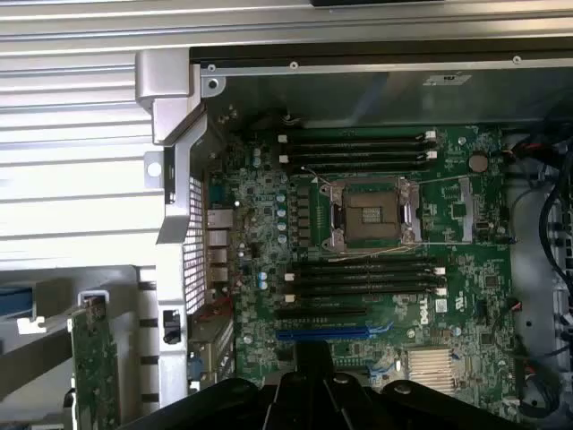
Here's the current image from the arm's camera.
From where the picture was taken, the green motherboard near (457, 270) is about 0.36 m away.
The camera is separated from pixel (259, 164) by 0.36 m.
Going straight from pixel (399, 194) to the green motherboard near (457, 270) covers 0.10 m.
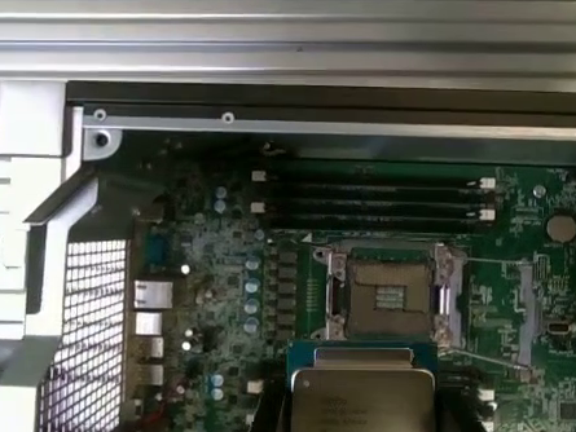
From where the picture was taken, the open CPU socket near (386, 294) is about 0.34 m away.
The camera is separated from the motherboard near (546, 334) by 0.33 m.
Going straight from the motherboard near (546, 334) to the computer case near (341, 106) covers 0.24 m.
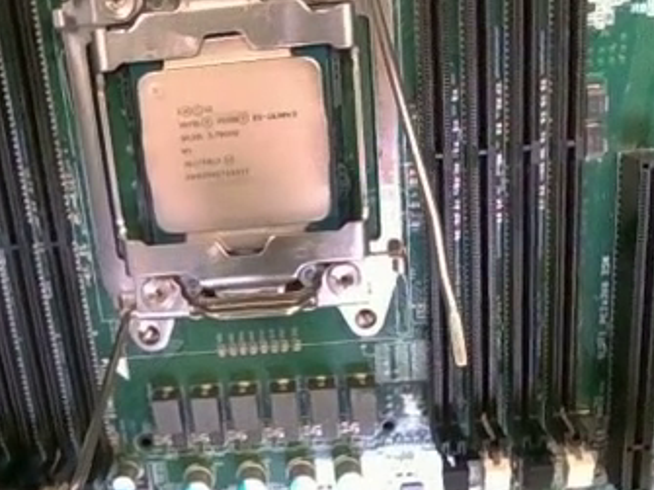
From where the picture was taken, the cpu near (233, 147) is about 0.18 m away.
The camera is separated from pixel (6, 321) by 0.19 m.
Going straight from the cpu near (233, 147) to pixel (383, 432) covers 0.09 m.
